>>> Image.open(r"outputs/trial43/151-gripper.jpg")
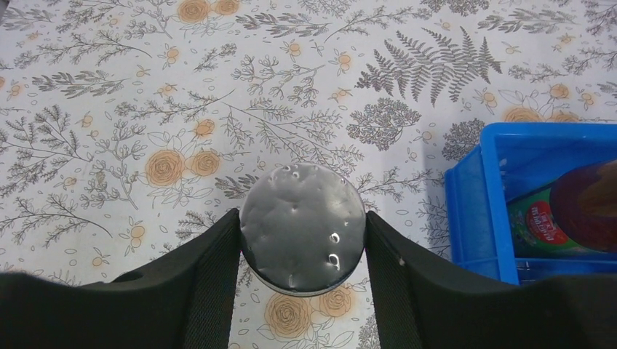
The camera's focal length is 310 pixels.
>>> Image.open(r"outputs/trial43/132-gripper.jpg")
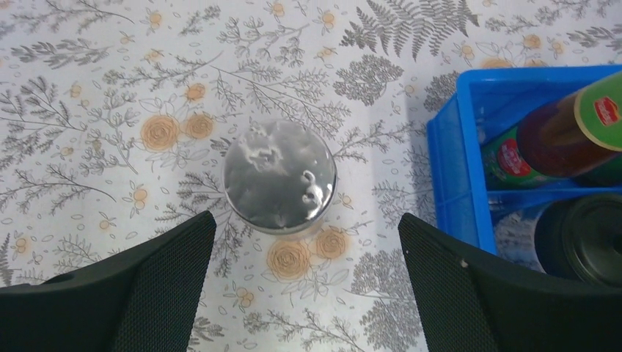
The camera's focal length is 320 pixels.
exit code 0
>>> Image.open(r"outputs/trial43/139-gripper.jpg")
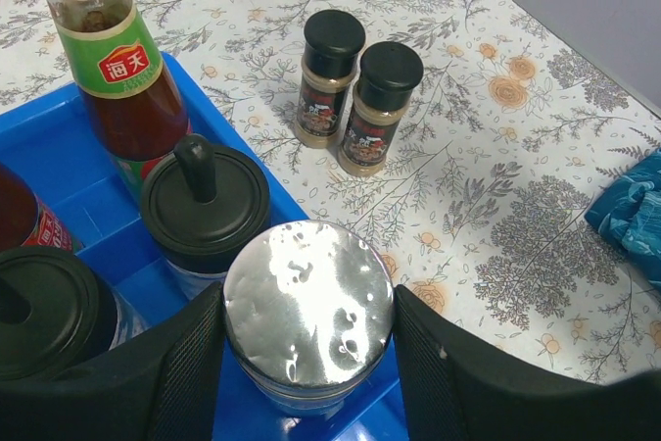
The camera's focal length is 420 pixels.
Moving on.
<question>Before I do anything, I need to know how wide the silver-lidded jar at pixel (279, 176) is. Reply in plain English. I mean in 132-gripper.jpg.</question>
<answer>About 5.4 centimeters across.</answer>
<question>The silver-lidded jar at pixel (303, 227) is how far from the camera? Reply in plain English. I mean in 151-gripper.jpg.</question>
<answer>Depth: 12.6 centimeters.</answer>
